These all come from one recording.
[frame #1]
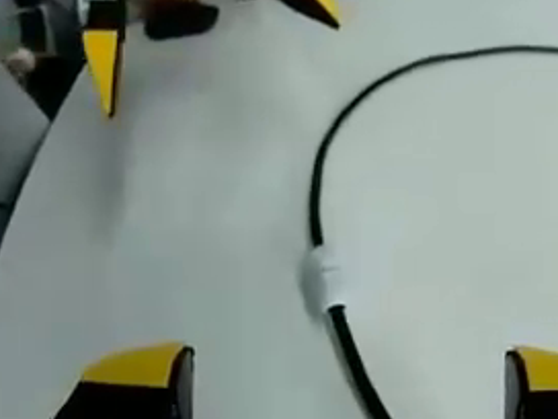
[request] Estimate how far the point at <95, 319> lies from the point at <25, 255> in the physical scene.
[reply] ~8.5 cm.
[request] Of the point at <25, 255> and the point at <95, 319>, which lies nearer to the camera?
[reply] The point at <95, 319>.
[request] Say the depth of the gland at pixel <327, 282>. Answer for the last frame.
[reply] ~21.6 cm.
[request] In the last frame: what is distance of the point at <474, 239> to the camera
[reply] ~21.9 cm.
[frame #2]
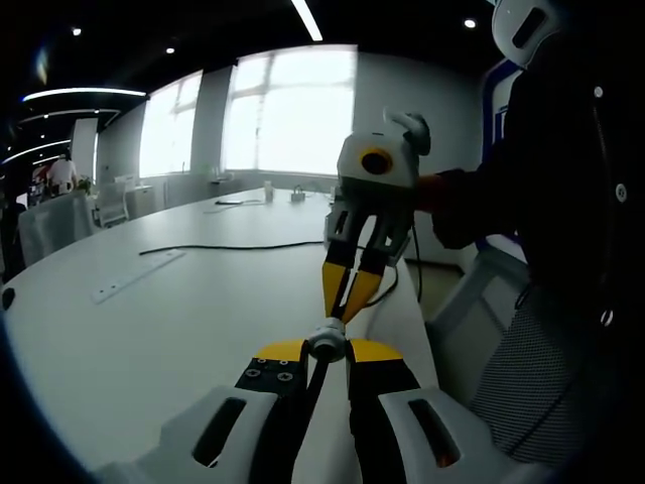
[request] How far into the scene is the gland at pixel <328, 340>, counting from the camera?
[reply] ~11.3 cm.
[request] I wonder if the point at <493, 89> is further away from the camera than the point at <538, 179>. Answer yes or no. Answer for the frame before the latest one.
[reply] Yes.
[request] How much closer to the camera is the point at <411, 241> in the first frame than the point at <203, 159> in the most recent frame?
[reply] 234.2 cm.
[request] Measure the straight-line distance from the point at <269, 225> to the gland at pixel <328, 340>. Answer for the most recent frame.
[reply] ~71.5 cm.
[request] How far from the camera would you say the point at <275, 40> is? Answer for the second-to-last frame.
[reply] ~44.6 cm.
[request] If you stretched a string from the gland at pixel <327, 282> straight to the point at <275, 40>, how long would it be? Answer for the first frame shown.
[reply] ~31.9 cm.
